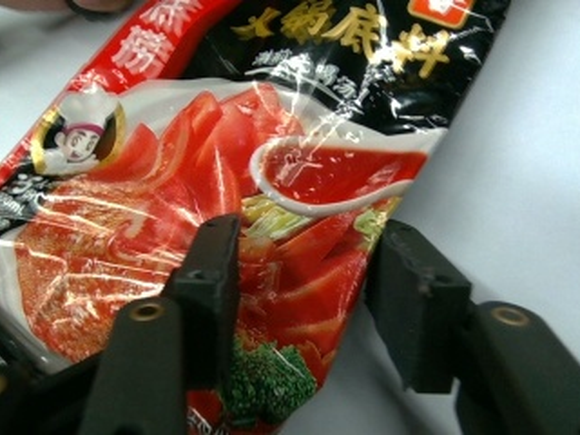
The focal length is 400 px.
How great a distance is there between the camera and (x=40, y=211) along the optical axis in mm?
152

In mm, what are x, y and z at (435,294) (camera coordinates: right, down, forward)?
(25, 13, 70)

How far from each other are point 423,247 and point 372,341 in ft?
0.10

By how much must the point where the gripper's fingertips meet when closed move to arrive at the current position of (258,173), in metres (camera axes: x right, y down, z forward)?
(-0.011, -0.019, 0.000)

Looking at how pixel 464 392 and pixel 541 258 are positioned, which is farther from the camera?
pixel 541 258

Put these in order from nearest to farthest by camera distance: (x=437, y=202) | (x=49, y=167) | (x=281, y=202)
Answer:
(x=281, y=202) < (x=437, y=202) < (x=49, y=167)

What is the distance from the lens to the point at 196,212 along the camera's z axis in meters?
0.12

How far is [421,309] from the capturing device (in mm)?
72

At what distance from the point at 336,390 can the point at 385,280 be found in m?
0.04

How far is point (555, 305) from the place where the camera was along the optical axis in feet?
0.35

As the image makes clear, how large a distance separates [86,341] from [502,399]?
0.326 feet

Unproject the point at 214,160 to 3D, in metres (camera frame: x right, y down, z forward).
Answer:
(-0.024, -0.018, 0.126)

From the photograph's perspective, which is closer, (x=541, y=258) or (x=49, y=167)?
(x=541, y=258)

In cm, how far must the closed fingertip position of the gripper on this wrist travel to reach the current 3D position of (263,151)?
2.8

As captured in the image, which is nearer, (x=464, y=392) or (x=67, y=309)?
(x=464, y=392)

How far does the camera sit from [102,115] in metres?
0.17

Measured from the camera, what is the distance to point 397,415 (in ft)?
0.34

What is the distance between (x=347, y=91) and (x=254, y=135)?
3.1 cm

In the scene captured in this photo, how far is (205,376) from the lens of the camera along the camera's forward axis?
73 mm

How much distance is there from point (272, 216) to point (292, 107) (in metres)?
0.04

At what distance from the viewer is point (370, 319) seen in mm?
96

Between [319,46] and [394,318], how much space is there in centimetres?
9.2

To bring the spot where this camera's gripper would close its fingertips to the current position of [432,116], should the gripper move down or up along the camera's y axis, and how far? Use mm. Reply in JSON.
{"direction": "up", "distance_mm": 33}

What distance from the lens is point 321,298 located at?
0.09m

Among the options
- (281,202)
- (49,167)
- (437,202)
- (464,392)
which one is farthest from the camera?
(49,167)

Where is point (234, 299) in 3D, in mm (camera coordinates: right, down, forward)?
(-12, 18, 86)

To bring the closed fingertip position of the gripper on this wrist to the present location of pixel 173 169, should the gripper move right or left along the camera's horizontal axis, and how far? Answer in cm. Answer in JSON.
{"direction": "left", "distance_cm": 4.3}
